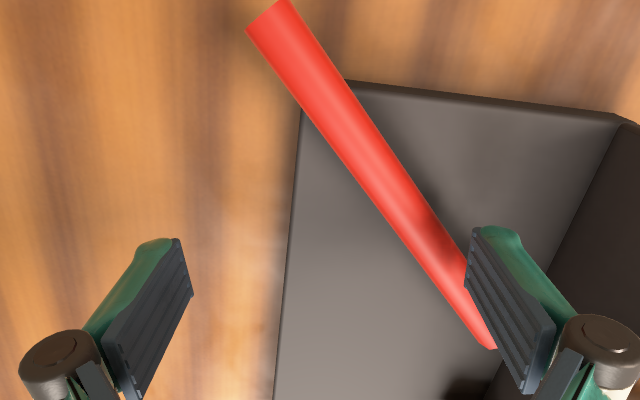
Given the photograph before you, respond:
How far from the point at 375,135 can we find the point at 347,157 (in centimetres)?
1.2

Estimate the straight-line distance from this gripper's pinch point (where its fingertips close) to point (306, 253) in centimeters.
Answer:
3.0

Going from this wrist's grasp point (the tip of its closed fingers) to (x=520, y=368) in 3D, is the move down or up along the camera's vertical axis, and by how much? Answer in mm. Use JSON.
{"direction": "down", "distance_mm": 22}

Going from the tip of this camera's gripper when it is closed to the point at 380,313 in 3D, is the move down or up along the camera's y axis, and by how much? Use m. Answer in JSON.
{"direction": "down", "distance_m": 0.032}

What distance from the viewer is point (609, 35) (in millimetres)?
137

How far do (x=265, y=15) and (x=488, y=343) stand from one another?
15.5 centimetres

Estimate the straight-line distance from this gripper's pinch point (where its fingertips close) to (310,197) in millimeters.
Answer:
28

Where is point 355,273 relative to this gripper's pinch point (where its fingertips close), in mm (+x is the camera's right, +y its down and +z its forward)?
(13, 11, 34)

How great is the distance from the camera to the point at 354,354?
0.192m

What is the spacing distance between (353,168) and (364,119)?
17 millimetres

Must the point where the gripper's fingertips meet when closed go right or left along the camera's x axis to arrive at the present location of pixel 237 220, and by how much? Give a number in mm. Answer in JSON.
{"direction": "left", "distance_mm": 39}

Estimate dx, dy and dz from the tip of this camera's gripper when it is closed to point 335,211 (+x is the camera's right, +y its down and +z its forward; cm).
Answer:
(0.4, -1.6, 1.9)

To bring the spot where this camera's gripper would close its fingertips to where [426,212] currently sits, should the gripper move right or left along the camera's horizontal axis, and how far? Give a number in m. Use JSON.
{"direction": "right", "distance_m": 0.036}

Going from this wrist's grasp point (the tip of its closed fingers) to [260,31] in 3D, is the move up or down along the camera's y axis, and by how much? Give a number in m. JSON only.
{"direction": "up", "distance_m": 0.069}

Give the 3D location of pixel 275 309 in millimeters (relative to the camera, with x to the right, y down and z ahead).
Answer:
(-23, 56, 199)

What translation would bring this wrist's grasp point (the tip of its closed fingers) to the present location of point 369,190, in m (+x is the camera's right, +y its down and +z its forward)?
(0.015, -0.024, 0.000)

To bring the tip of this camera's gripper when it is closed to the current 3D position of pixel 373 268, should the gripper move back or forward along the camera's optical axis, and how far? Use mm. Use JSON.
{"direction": "forward", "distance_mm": 32}

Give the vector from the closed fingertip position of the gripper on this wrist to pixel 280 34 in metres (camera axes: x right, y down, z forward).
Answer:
(-0.013, -0.067, -0.026)

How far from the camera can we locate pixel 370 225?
15.7 cm

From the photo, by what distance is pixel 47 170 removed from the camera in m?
0.163
